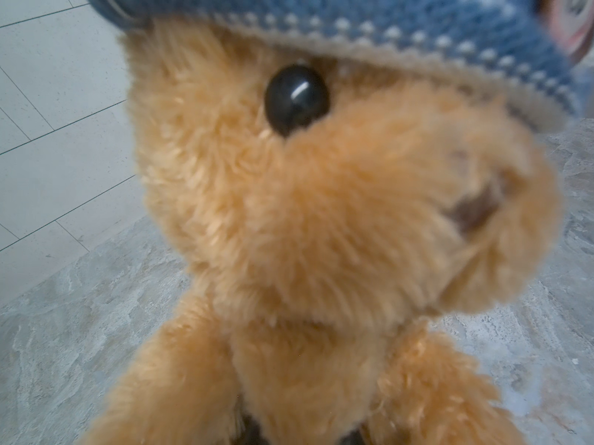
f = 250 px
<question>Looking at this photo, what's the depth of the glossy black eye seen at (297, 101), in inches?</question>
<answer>2.0</answer>
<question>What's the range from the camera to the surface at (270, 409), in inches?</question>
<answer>2.4</answer>
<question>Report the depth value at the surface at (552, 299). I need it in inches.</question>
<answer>9.3</answer>
